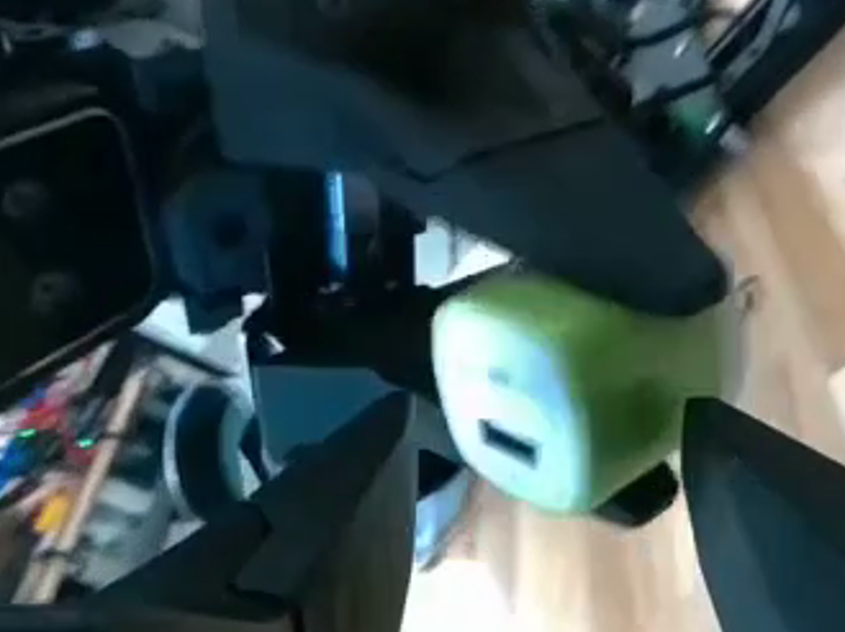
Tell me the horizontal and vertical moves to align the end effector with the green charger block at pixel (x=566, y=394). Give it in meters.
Left: 0.001 m and up: 0.007 m.

